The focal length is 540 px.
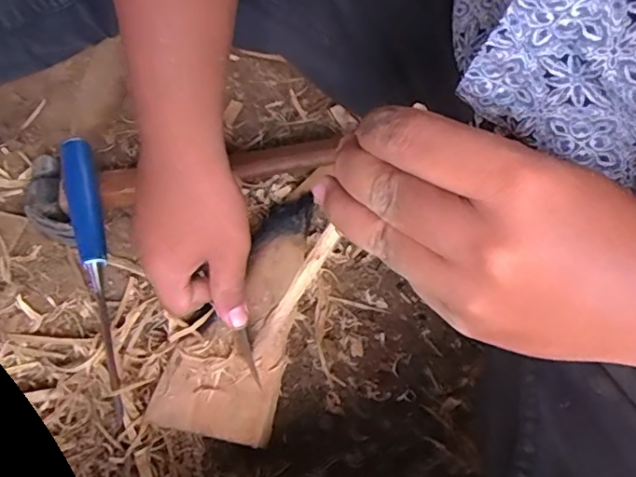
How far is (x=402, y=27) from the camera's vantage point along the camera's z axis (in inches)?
13.87

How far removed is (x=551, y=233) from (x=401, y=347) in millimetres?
267

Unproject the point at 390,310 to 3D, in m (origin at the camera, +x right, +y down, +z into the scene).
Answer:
(0.060, 0.060, 0.450)

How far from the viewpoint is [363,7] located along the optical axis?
1.192 ft

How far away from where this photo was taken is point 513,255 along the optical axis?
0.181m

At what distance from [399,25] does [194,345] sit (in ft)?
0.881

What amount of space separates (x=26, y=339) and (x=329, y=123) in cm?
32.5

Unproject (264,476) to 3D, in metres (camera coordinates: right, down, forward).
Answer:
(-0.038, 0.169, 0.383)

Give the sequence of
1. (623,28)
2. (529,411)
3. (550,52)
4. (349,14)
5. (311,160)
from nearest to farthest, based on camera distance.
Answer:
(623,28)
(550,52)
(529,411)
(349,14)
(311,160)

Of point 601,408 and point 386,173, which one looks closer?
point 386,173

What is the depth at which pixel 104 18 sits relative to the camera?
474 mm

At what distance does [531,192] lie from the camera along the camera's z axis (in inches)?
7.15

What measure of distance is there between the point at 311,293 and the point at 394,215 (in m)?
0.245

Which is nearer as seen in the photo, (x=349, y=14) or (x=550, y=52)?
(x=550, y=52)

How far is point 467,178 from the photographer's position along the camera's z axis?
0.188 meters

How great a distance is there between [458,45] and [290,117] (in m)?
0.276

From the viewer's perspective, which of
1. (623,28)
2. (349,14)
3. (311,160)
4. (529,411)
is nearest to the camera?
(623,28)

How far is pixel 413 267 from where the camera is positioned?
215mm

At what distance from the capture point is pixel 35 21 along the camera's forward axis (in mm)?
453

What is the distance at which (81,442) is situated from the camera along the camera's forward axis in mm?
391

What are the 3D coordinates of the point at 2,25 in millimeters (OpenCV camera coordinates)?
(-259, -175, 445)

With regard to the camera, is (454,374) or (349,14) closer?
(349,14)

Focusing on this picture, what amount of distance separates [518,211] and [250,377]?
0.885ft
